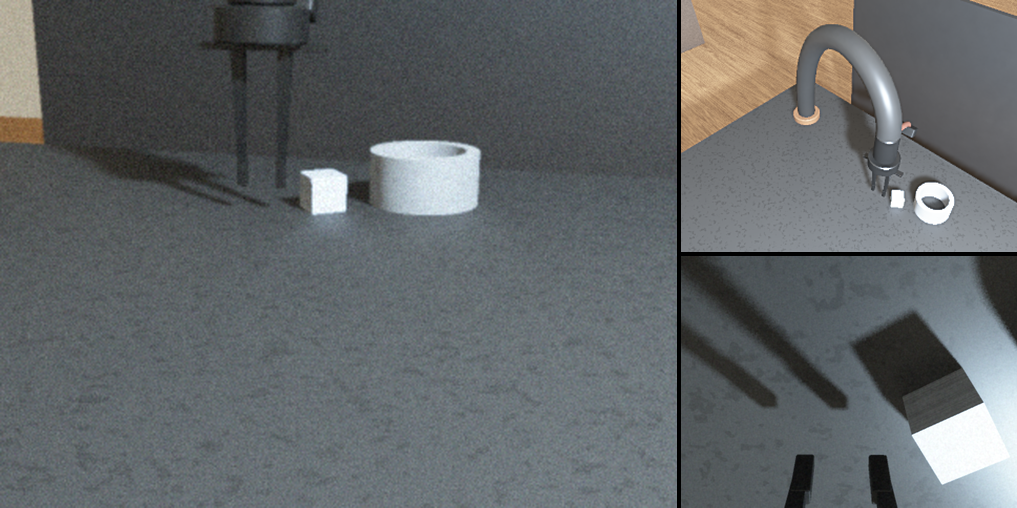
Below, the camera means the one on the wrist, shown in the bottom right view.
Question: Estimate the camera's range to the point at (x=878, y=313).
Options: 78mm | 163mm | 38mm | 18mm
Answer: 163mm

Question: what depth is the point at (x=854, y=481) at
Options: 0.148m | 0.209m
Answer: 0.209m

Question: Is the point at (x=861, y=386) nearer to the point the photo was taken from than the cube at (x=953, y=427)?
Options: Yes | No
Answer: No

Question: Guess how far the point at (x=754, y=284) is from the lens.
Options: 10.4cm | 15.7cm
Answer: 15.7cm

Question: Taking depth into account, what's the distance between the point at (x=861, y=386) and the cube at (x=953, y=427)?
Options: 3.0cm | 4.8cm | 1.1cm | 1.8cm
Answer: 4.8cm

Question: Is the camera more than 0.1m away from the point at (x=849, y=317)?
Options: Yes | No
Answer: Yes

